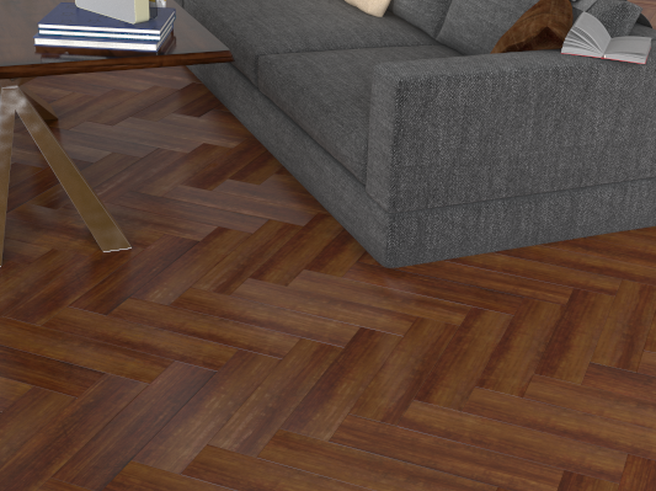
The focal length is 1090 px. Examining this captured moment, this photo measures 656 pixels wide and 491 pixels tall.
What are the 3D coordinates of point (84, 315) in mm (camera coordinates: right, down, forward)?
(-722, 209, 3267)

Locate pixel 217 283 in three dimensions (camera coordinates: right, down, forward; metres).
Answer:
(-0.35, 0.12, 3.48)

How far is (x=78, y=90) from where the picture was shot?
16.9 feet

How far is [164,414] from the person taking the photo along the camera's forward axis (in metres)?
2.82

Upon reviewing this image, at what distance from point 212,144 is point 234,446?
2.11m

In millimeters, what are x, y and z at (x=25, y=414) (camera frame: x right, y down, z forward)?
(-770, 430, 2802)

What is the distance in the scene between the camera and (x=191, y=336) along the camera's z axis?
10.4 feet

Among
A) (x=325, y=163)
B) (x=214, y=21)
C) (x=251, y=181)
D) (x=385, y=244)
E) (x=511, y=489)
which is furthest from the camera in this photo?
(x=214, y=21)

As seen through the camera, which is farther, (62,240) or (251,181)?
(251,181)

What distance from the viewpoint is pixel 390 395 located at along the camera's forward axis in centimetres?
292

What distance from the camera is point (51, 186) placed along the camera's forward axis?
4.13 m

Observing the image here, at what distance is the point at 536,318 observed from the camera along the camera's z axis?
10.9ft

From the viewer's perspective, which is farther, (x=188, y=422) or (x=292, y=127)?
(x=292, y=127)

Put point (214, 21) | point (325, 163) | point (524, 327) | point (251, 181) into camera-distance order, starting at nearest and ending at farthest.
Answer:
1. point (524, 327)
2. point (325, 163)
3. point (251, 181)
4. point (214, 21)

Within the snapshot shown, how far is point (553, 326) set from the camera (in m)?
3.29

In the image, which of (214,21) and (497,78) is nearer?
(497,78)

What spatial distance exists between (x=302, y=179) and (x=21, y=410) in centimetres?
170

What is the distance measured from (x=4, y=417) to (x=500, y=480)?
4.12 feet

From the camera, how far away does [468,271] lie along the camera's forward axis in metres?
3.61

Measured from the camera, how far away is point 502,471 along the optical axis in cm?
264

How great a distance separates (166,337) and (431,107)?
1080 mm

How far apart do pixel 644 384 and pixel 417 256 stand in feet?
3.03

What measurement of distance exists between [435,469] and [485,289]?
98cm
